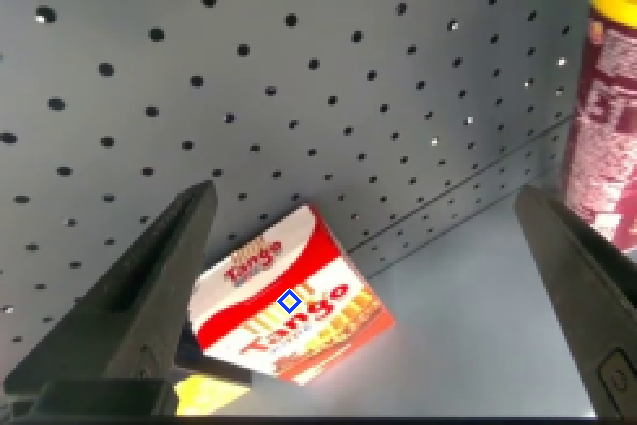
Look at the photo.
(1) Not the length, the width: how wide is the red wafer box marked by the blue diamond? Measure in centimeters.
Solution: about 10.0 centimetres
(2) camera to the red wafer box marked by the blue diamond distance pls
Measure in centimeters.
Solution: about 22.9 centimetres
